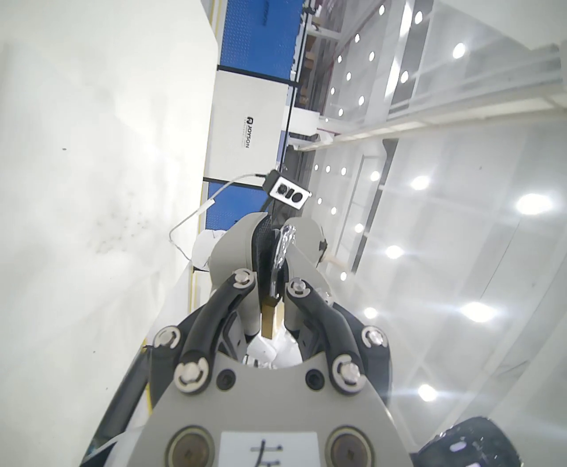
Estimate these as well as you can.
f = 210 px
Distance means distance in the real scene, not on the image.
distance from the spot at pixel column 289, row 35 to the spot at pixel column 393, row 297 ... 944.0 centimeters
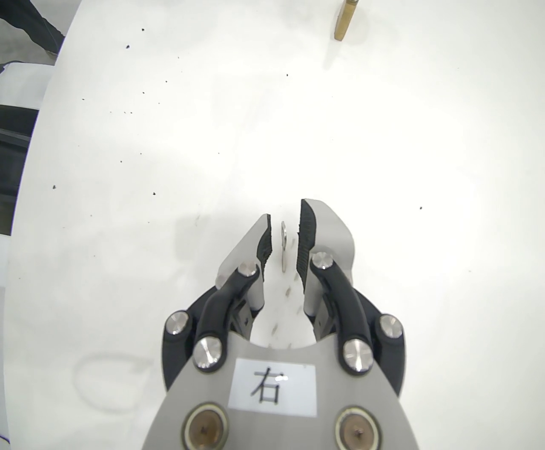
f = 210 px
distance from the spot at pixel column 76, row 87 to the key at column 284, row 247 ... 23.0 centimeters
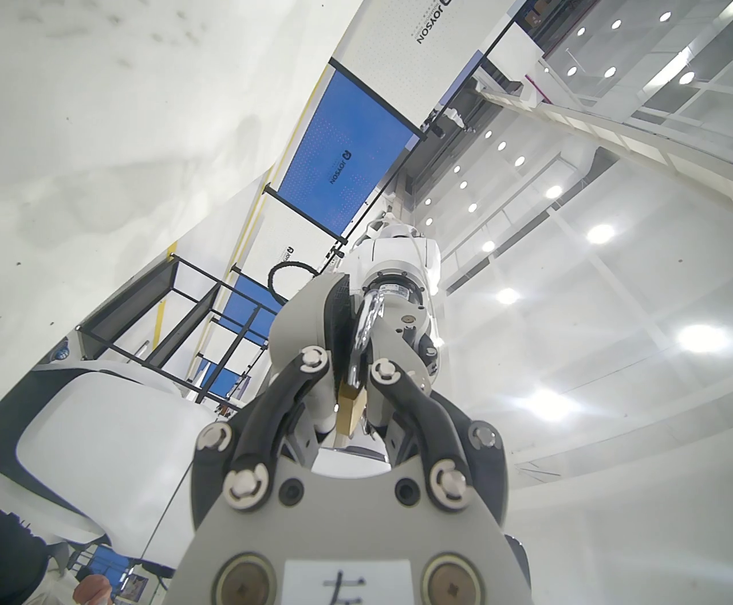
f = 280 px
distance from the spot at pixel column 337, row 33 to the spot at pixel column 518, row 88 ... 1368.9 centimeters
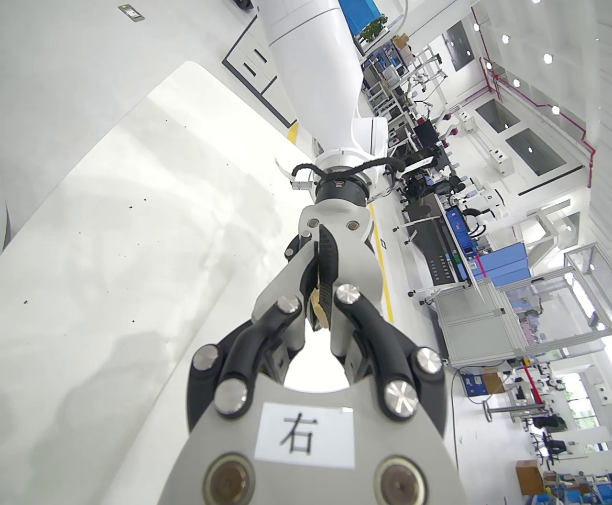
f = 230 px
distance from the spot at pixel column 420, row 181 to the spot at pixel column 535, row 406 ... 403.1 centimeters
